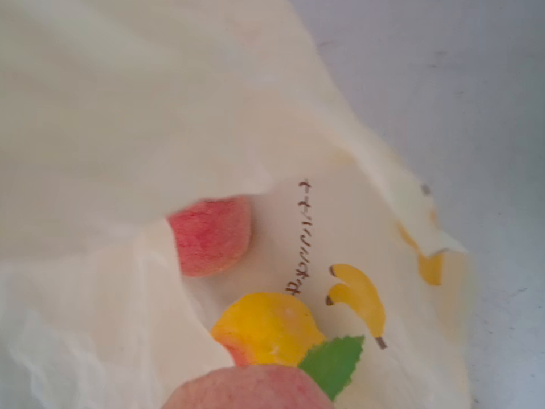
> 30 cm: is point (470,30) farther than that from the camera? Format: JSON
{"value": false}
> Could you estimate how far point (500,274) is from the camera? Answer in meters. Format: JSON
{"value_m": 0.207}
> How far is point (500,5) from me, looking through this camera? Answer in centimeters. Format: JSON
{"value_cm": 23.2}
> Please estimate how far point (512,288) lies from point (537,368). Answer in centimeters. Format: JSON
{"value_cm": 3.7}
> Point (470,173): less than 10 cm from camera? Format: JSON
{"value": false}
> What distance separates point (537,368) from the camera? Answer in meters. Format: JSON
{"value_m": 0.192}
